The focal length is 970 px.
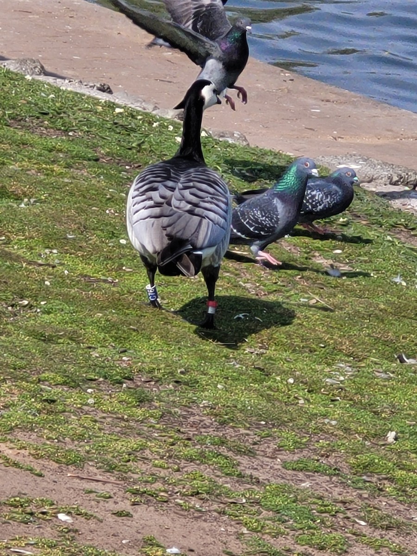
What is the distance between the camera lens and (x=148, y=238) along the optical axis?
6.27 m

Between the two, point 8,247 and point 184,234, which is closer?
point 184,234

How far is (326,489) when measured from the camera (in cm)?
509

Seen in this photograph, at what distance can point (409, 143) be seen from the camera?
18.0 m

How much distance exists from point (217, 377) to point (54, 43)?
16.5 m

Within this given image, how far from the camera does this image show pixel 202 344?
22.0 ft

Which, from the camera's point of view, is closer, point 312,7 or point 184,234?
point 184,234

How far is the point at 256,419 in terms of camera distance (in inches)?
225

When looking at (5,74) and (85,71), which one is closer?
(5,74)

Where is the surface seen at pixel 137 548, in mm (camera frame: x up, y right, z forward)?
(-1121, -295, 4031)

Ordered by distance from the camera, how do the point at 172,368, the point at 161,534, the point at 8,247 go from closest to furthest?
the point at 161,534
the point at 172,368
the point at 8,247

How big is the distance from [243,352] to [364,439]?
1296 millimetres

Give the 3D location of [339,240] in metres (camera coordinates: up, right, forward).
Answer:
(0.39, 1.36, 10.07)

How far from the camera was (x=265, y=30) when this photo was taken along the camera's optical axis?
27219 mm

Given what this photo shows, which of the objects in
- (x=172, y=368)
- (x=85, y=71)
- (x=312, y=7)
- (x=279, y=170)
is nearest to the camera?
(x=172, y=368)

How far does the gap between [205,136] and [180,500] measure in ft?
28.6

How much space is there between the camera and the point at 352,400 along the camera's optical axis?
20.6ft

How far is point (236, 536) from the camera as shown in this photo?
439cm

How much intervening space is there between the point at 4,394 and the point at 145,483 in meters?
1.05

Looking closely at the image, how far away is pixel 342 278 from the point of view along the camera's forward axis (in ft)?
29.4

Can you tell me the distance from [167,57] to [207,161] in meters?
10.8

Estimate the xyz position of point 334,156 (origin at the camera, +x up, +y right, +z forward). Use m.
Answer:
(1.80, 1.87, 14.36)

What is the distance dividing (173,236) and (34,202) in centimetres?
314
